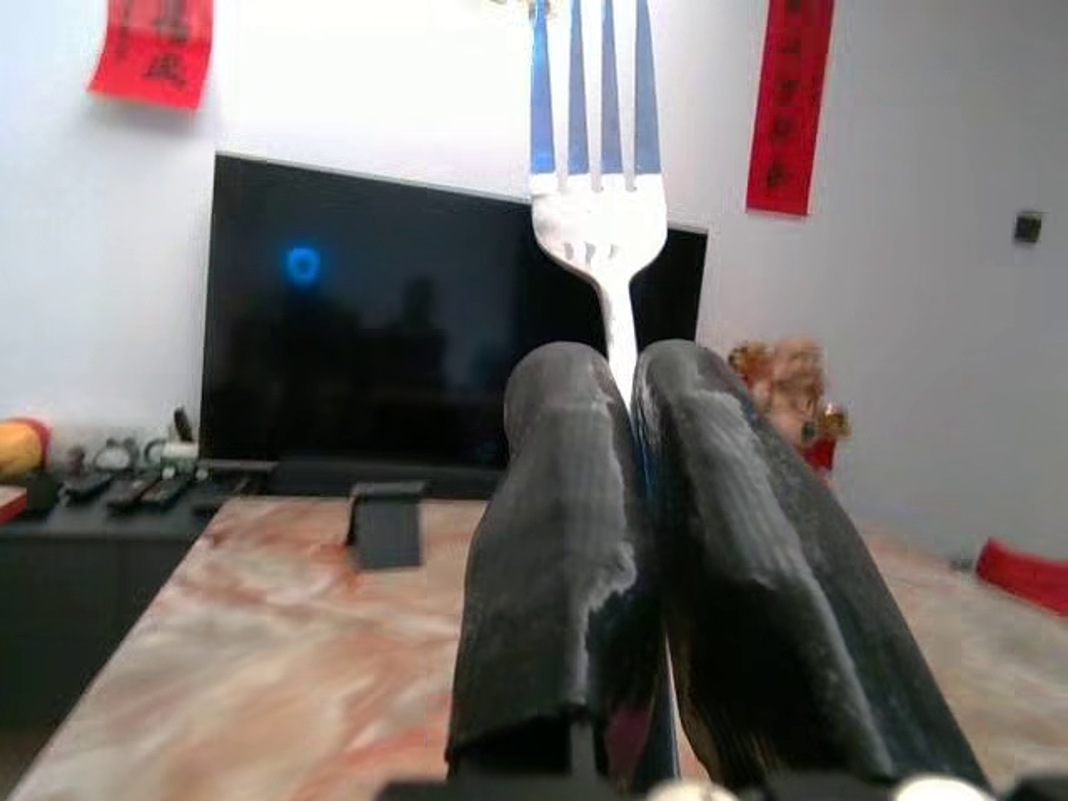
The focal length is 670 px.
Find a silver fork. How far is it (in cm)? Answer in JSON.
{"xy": [606, 232], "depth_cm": 11.9}
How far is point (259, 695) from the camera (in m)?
0.424
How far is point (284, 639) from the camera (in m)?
0.489
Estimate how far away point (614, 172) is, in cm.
12.2
